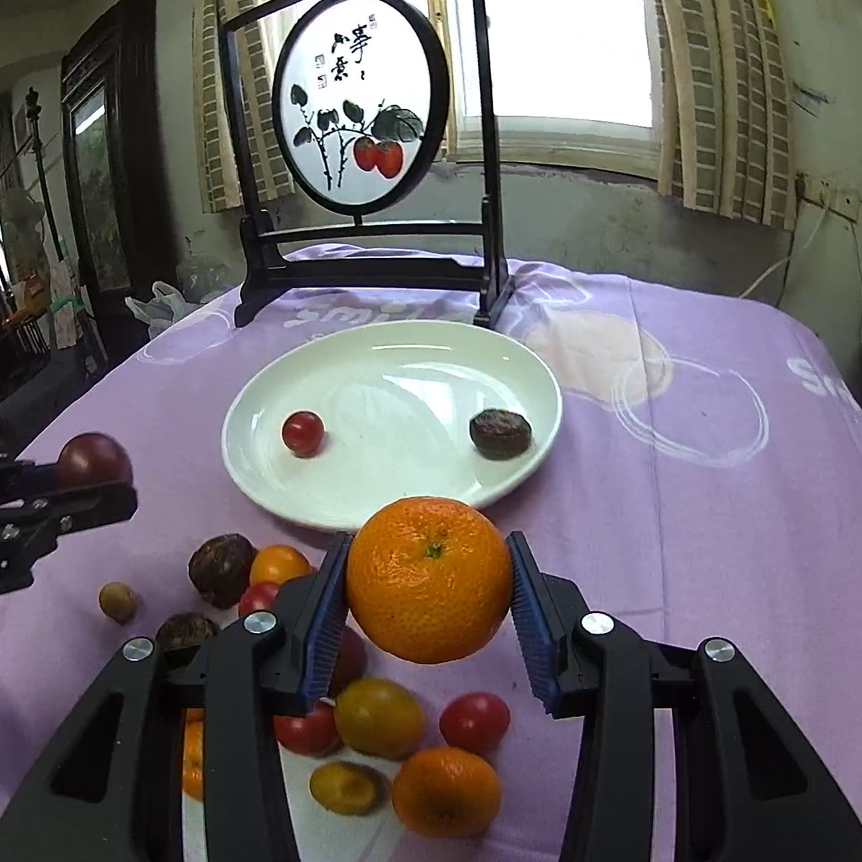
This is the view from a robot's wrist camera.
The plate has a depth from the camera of 344 millimeters.
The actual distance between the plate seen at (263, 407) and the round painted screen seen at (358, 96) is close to 358 millimeters.
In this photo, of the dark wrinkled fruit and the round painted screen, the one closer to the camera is the dark wrinkled fruit.
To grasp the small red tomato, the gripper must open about 32 millimeters.
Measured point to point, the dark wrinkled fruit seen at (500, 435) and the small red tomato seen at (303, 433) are 138 millimeters apart.
